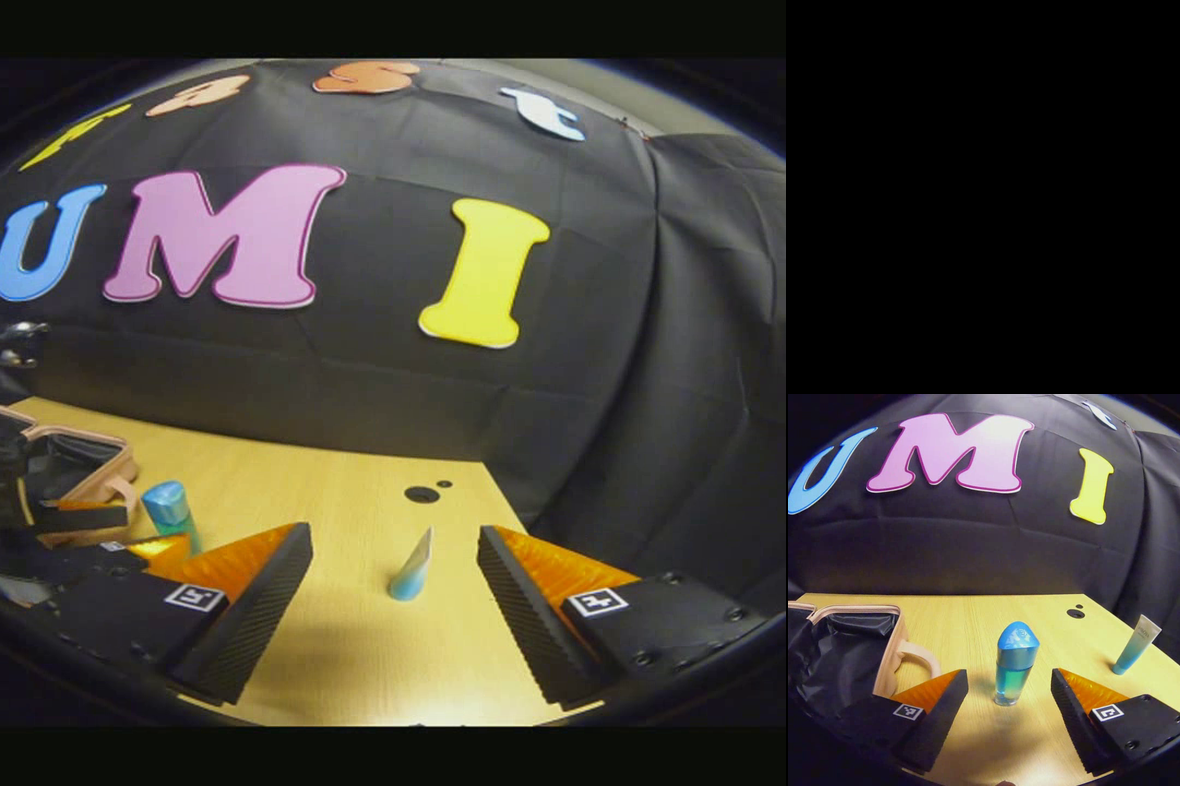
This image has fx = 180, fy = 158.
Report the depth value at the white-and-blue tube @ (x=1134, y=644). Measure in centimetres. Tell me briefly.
19.8 centimetres from the camera.

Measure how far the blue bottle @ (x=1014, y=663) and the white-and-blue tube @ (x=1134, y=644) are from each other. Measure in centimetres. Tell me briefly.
Around 23.3 centimetres.

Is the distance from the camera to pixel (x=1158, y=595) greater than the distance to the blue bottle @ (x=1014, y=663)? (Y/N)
Y

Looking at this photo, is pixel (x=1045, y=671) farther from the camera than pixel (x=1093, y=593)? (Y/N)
N

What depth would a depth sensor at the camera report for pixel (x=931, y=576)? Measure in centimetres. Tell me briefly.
I'd say 46.6 centimetres.

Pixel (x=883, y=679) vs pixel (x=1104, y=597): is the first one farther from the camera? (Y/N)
N

